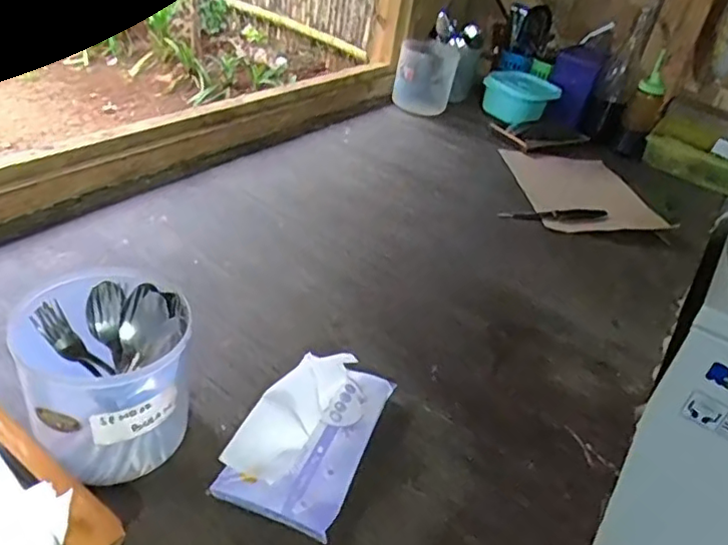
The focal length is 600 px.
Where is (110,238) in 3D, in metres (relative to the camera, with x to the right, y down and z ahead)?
(-0.345, -0.046, 0.824)

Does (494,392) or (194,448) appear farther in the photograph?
(494,392)

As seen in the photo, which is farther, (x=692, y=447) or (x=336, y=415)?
(x=692, y=447)

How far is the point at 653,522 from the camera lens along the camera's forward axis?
1411 mm

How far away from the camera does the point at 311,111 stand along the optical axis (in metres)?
1.243

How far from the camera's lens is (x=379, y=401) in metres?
0.639

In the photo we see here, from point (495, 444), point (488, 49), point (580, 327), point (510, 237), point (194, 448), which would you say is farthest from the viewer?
point (488, 49)

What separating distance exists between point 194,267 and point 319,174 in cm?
38.0

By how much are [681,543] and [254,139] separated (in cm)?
131.4

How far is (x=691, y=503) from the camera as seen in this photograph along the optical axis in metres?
1.334

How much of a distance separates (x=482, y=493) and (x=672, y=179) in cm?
107.1

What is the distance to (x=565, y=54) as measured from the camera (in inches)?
61.85

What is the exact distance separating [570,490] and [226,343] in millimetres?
400

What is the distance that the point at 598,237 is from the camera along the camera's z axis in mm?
1034

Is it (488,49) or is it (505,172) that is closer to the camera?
(505,172)

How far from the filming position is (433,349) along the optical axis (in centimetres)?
74.7

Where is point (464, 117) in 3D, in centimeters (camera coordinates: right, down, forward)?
(24.2, -37.2, 145.2)

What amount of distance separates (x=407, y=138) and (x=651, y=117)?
534 millimetres

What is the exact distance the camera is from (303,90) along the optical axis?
1.206 meters

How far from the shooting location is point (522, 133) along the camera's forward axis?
151.9 cm

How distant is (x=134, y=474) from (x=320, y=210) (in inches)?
21.34

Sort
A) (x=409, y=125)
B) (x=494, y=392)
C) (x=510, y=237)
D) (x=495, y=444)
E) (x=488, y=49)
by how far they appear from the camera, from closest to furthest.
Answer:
(x=495, y=444) < (x=494, y=392) < (x=510, y=237) < (x=409, y=125) < (x=488, y=49)

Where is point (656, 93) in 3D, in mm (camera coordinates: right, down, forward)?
(625, -383, 1291)
